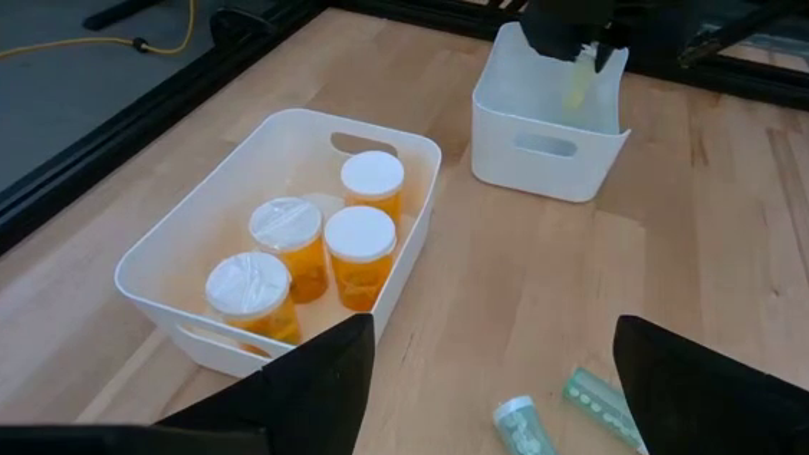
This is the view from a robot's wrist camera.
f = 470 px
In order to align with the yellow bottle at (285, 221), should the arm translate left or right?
Looks like left.
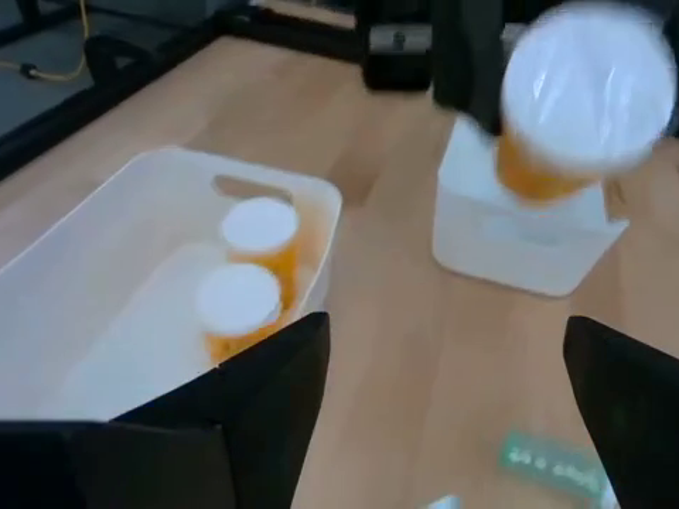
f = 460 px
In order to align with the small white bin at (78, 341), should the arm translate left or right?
Looks like left.
